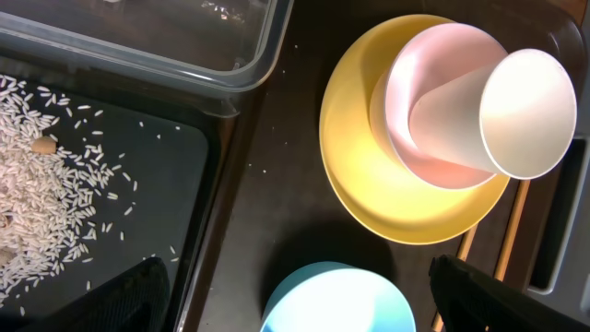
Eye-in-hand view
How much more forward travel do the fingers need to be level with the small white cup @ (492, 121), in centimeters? 12.2 centimeters
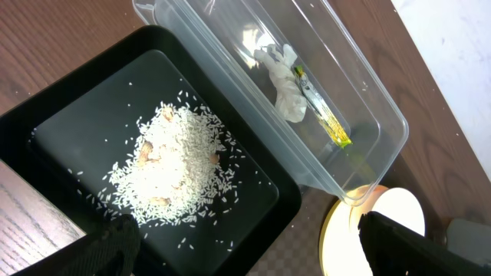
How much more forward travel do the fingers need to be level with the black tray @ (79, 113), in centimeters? 17.1 centimeters
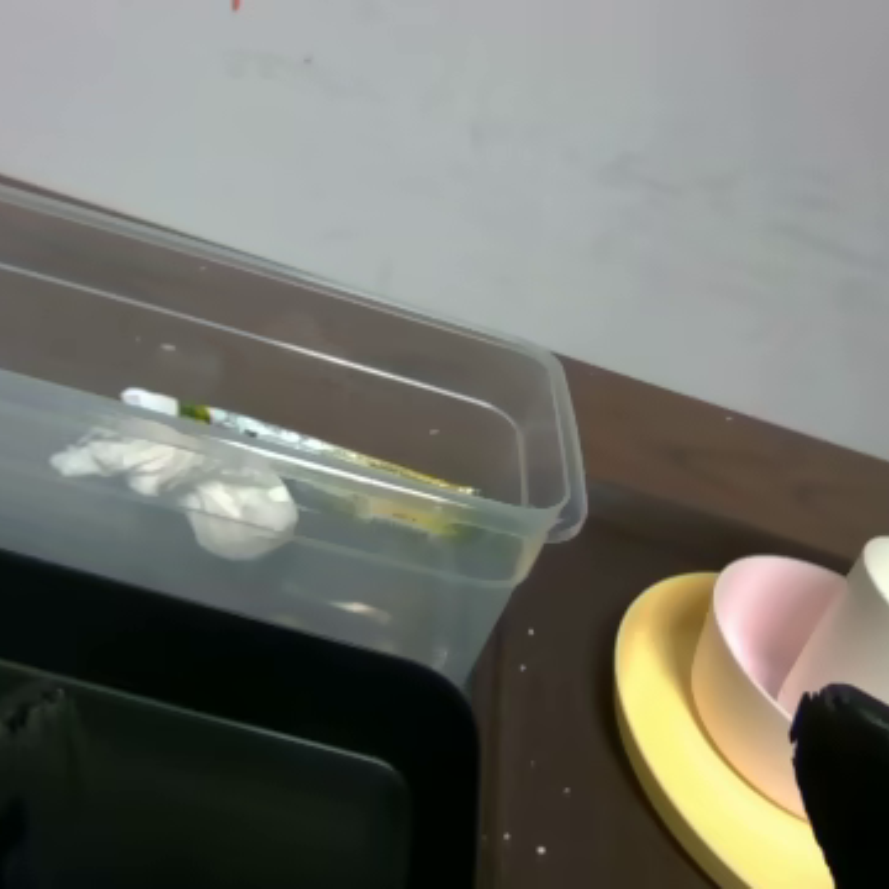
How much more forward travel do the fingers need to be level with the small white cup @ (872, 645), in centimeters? 15.7 centimeters
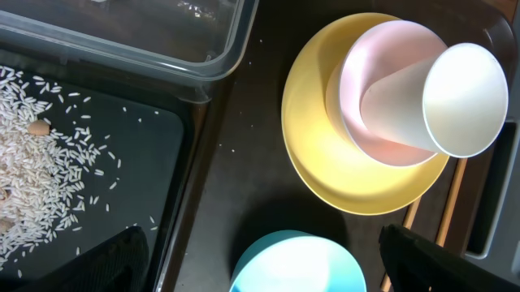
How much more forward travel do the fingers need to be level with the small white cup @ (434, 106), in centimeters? 11.9 centimeters
